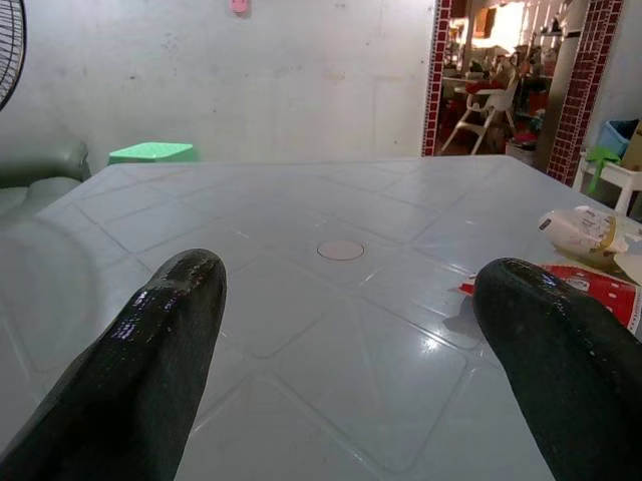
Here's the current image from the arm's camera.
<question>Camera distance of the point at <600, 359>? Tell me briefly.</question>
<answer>6.6 cm from the camera.</answer>
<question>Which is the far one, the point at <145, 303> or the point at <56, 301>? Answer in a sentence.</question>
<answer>The point at <56, 301> is deeper.</answer>
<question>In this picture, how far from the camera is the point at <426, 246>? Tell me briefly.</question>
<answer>About 43.6 cm.</answer>
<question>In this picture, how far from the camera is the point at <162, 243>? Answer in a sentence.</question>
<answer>The camera is 44.4 cm from the point at <162, 243>.</answer>
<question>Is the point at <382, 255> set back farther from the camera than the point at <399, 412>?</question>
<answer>yep</answer>
